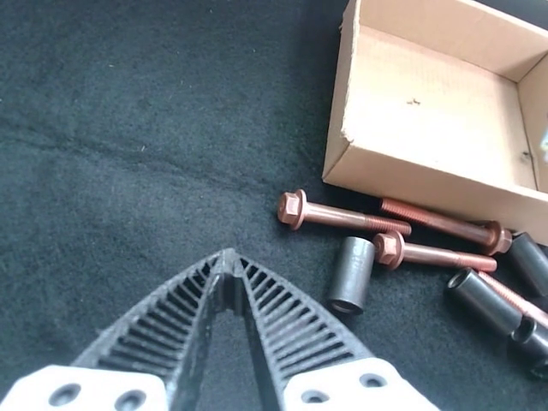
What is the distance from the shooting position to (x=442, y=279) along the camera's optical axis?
207 millimetres

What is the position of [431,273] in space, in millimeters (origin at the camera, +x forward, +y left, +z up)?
(207, -88, -38)

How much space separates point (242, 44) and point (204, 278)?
17.8 cm

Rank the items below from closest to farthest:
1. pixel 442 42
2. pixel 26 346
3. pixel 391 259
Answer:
pixel 26 346 → pixel 391 259 → pixel 442 42

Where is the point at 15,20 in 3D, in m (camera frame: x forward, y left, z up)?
(0.214, 0.138, 0.100)

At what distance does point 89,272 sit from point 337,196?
0.419 feet

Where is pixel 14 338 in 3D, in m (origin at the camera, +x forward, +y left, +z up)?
(0.146, 0.094, -0.052)

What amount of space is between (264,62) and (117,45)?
8.6 centimetres

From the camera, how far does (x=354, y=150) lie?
7.14 inches

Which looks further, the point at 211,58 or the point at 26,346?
the point at 211,58

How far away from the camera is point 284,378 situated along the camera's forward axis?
8.1 centimetres

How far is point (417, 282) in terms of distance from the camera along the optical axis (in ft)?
0.663

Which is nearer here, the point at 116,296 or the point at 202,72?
the point at 116,296

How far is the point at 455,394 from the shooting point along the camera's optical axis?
0.593 ft

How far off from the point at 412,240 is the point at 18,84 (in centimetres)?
22.0

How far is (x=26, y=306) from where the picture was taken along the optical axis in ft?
0.499

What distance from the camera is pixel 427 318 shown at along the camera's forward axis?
19.5 centimetres

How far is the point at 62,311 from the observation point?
15.5 centimetres

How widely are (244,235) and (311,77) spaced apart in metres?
0.121

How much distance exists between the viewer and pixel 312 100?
9.51 inches

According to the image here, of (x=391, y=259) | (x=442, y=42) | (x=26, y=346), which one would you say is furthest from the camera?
(x=442, y=42)

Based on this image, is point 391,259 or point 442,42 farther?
point 442,42

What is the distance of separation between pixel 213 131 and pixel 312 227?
7.4 centimetres
